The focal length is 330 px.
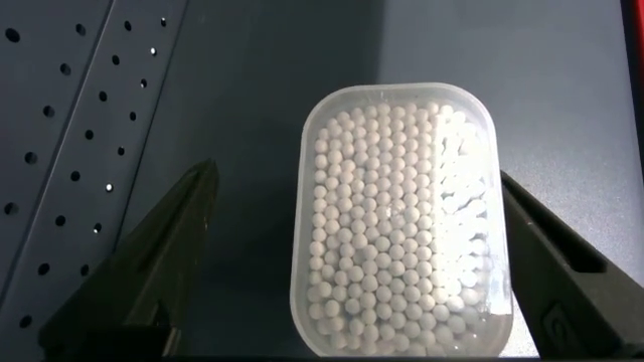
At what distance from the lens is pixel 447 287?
88 millimetres

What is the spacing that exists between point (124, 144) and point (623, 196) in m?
0.29

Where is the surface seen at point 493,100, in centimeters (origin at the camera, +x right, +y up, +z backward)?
(9.5, 4.7, -18.3)

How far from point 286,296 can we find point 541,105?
171 millimetres

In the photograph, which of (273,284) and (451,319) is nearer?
(451,319)

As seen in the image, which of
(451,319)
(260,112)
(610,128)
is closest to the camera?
(451,319)

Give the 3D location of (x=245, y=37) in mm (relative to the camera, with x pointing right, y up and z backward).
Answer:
(-57, 110, -247)

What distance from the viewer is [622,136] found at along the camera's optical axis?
16.2cm

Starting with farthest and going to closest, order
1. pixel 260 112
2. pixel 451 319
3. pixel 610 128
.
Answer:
pixel 260 112
pixel 610 128
pixel 451 319

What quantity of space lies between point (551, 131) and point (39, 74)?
0.884ft

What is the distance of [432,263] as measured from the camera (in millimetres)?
91

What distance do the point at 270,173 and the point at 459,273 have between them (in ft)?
0.45

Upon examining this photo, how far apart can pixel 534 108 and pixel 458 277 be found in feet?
0.44

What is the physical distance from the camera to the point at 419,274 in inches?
3.55

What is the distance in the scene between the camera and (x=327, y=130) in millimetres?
108

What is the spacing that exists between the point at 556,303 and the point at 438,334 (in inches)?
1.14

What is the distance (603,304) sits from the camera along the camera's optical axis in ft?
0.23

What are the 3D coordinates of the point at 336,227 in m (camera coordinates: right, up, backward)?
(0.004, -0.013, -0.098)

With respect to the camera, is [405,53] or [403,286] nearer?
[403,286]

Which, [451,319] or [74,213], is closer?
[451,319]

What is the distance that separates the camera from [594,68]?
0.572 ft

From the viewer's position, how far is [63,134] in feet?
0.63

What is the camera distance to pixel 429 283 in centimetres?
8.9
